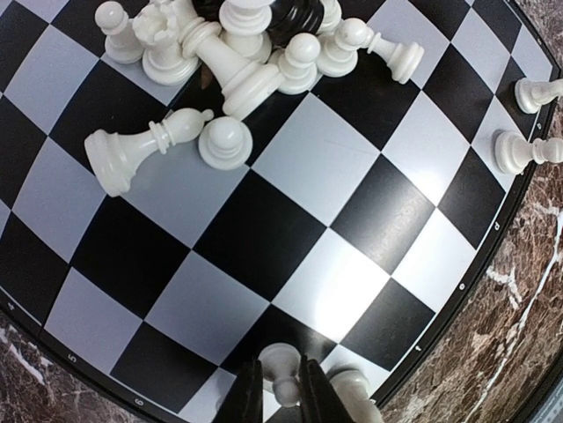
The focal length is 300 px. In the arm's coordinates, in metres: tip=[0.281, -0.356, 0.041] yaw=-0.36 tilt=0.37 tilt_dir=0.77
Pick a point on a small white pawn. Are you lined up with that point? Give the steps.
Small white pawn: at (294, 61)
Where the gripper would land: (281, 373)
Offset right in the picture: about 0.004 m
Offset up in the picture: about 0.095 m
Picture right, in the arm's axes = (cos(yaw), sin(yaw)) = (cos(-0.36), sin(-0.36)) = (0.936, -0.352)
Picture up, in the arm's axes = (-sin(yaw), cos(yaw)) = (0.352, 0.936)
Move = offset right * picture right + offset up * picture up = 0.004 * (0.936, -0.352) + 0.095 * (0.352, 0.936) = (0.037, 0.088) m
New position = tip + move = (0.281, -0.356) + (0.037, 0.088) = (0.318, -0.268) m
Distance to move = sqrt(0.037^2 + 0.088^2) = 0.095 m
Lined up (within 0.02 m)? 0.095 >= 0.02, so no
